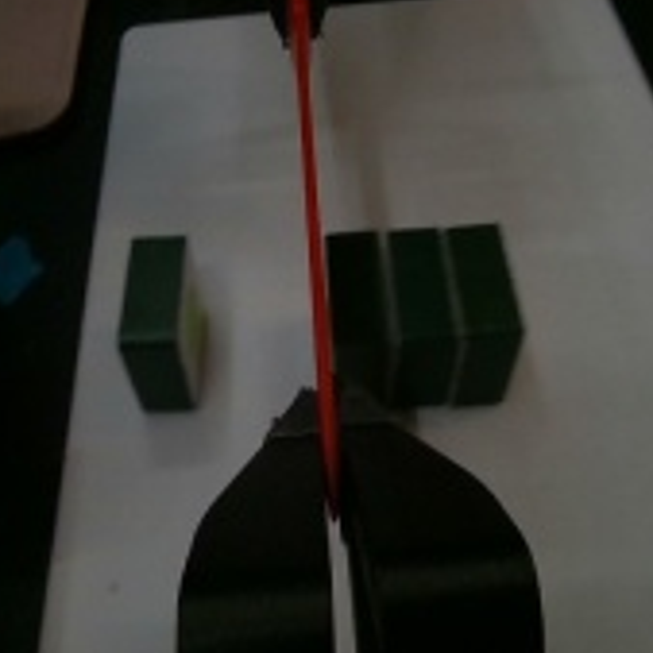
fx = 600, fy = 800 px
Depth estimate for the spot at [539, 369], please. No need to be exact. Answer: 0.22 metres
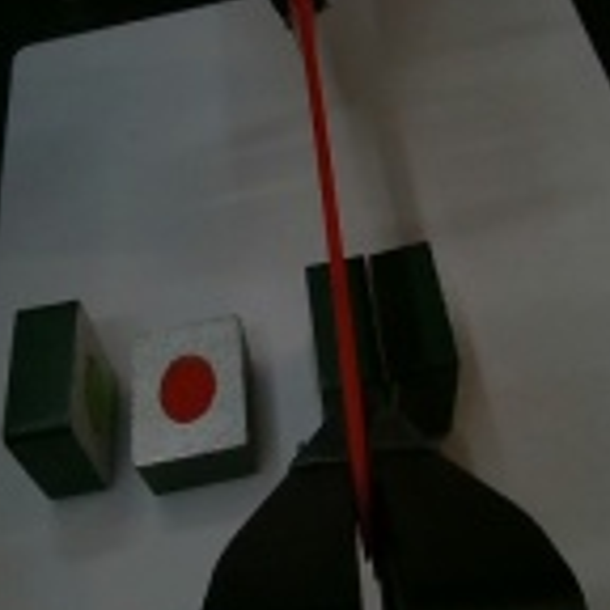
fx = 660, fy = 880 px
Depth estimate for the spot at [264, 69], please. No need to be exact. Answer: 0.31 metres
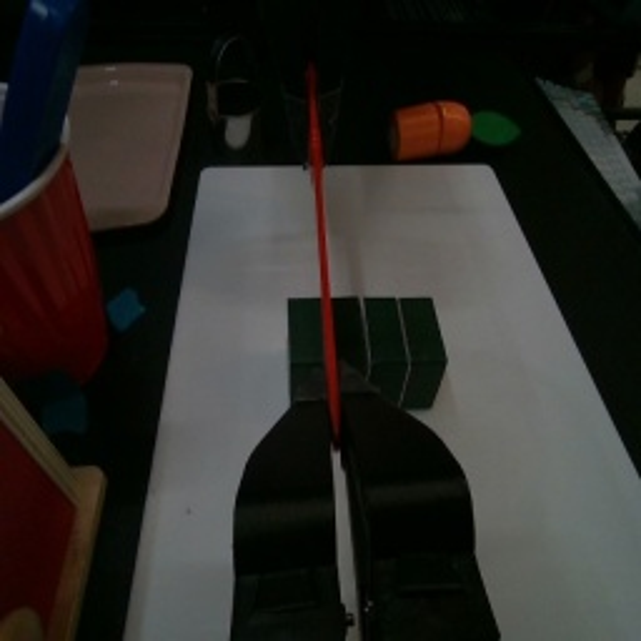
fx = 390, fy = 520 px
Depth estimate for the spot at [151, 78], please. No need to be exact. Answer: 0.43 metres
